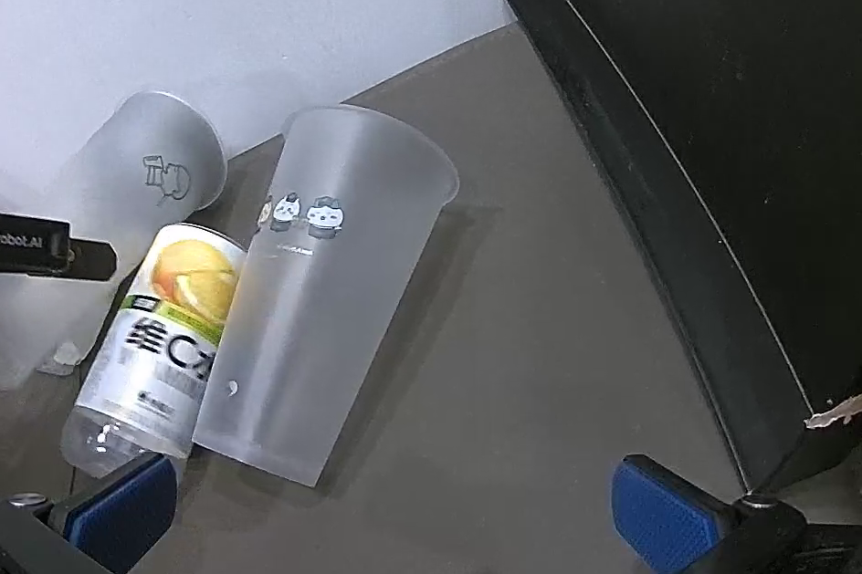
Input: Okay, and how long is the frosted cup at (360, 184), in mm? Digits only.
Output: 151
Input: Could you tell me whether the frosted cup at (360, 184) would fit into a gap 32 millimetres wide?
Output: Nope.
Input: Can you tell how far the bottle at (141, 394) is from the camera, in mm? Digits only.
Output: 279
